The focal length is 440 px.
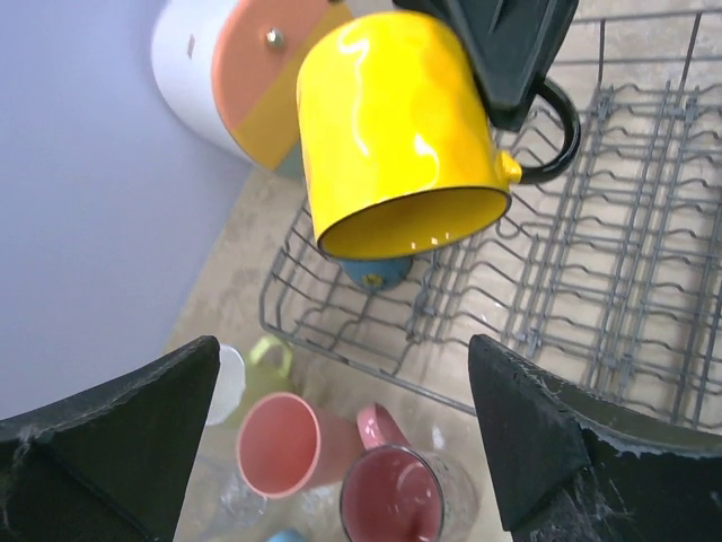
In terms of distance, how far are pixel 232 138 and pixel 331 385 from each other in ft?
1.05

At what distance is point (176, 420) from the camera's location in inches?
4.52

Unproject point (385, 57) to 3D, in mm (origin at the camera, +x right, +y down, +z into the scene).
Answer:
(7, -86, 172)

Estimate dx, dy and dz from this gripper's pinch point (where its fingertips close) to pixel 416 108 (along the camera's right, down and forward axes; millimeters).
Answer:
(27, -88, 18)

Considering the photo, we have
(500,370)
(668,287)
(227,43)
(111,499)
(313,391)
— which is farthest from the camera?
(313,391)

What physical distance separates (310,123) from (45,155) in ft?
1.59

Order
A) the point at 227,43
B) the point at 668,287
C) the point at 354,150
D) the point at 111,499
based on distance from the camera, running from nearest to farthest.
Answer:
the point at 111,499
the point at 354,150
the point at 668,287
the point at 227,43

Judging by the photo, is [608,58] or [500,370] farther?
[608,58]

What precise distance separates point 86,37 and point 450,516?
64.2 cm

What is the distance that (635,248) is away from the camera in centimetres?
43.9

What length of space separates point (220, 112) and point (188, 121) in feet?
0.43

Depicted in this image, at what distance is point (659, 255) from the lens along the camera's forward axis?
0.43 meters

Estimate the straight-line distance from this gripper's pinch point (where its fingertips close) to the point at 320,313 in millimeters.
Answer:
429

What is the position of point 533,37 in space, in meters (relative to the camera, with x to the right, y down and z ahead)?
(0.069, -0.099, 0.181)

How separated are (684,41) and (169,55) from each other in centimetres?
61.6

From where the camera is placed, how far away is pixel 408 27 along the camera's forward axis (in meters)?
0.18

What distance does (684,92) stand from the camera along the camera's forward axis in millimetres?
480

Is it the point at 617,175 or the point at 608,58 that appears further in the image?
the point at 608,58

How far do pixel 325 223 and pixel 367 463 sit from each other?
259 millimetres

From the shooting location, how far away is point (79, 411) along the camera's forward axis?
84 mm

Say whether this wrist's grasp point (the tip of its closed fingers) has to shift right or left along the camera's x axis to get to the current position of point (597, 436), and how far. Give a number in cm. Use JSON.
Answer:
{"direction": "right", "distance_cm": 4.4}

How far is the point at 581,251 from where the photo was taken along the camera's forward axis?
462 mm

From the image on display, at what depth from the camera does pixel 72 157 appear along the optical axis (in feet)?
1.74

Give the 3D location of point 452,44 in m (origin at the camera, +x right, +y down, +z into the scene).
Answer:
(0.037, -0.098, 0.186)

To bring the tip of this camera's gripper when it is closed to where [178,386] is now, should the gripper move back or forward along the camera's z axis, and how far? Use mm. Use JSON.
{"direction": "back", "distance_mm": 32}

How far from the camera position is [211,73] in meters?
0.48

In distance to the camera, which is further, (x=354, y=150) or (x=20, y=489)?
(x=354, y=150)
